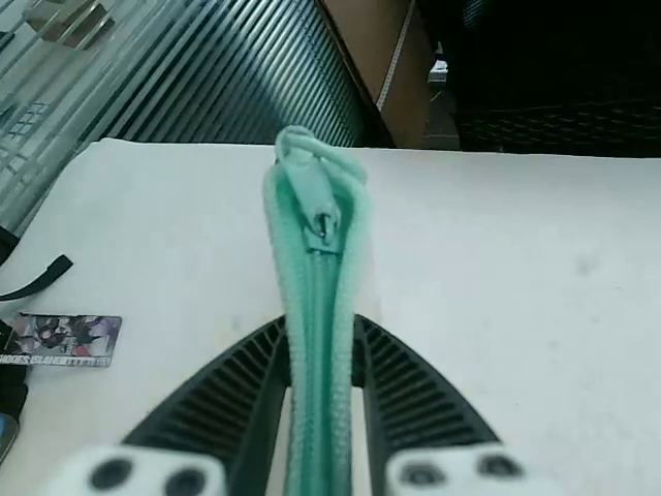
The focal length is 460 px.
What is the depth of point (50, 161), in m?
0.655
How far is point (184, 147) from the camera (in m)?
0.600
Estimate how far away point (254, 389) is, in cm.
10.0
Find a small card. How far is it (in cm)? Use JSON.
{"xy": [42, 340], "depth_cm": 45.1}
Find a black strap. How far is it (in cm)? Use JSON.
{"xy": [63, 264], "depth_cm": 54.7}
